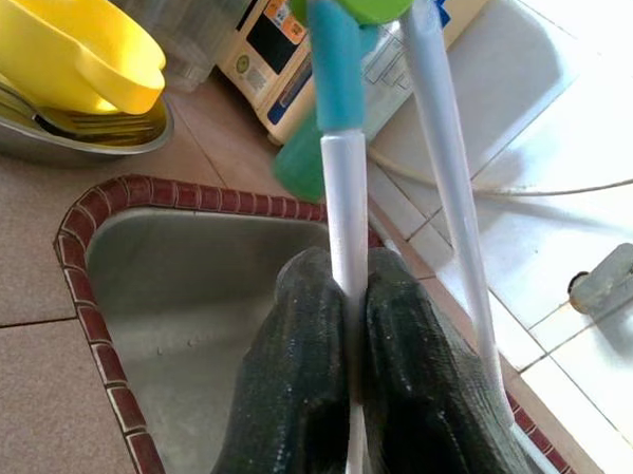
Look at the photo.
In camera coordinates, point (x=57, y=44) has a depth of 20.3 centimetres.
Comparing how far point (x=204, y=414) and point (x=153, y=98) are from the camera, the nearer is point (x=153, y=98).
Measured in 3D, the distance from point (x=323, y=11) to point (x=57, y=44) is 20.0 centimetres.
